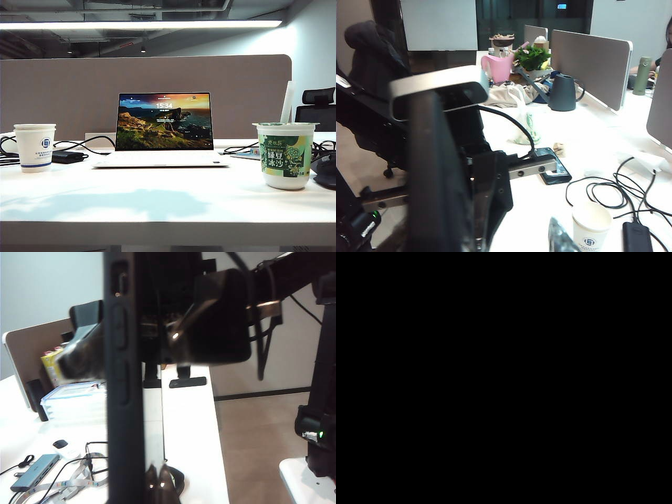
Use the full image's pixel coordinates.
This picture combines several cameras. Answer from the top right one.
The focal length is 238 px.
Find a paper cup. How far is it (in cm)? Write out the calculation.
Position in the image: (590, 226)
Edge pixels: (573, 225), (611, 225)
Size in the image = 611 − 573 = 38 px
Physical size ≈ 6.9 cm
Distance from the camera = focal length × physical size / size in the image = 238 × 6.9 / 38 = 43.2 cm
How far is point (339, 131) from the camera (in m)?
2.913
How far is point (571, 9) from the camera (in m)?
4.222
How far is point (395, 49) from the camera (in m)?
1.348
